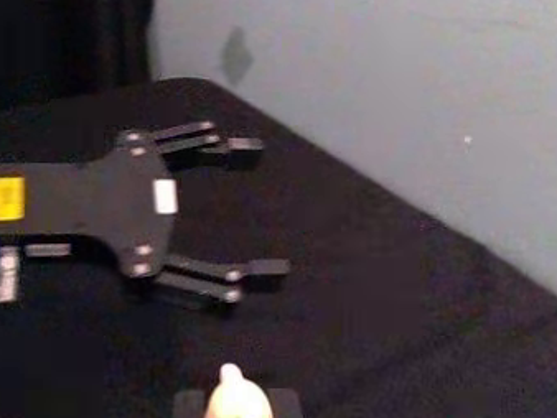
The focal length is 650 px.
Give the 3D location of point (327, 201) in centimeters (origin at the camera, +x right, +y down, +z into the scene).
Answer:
(4.0, -0.6, 56.9)

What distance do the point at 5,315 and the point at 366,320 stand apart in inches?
9.48

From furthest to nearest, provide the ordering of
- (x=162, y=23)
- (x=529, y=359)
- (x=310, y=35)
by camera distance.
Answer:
1. (x=162, y=23)
2. (x=310, y=35)
3. (x=529, y=359)

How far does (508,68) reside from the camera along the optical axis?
46.8cm

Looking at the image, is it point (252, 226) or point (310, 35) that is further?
point (310, 35)

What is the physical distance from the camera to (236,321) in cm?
43.1

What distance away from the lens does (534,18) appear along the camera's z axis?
0.441 m

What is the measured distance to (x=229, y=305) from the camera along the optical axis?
0.287m

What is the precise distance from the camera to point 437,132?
538mm

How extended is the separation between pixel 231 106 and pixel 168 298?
473 mm

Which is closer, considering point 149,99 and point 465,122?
point 465,122

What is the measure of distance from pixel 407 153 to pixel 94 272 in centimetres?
28.3

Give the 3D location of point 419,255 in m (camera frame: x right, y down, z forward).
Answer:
(0.105, 0.036, 0.507)

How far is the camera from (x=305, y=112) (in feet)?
2.206

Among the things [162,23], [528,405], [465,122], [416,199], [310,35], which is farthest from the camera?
[162,23]

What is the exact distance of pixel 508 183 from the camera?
49.6 cm

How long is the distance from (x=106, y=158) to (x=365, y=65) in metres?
0.331

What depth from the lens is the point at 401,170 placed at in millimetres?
583

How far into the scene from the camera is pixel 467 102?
50.5 cm

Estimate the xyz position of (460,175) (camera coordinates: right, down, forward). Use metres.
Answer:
(0.142, -0.027, 0.530)

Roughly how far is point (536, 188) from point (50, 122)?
0.482m

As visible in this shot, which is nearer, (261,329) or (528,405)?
(528,405)

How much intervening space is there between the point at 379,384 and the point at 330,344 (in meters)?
0.042
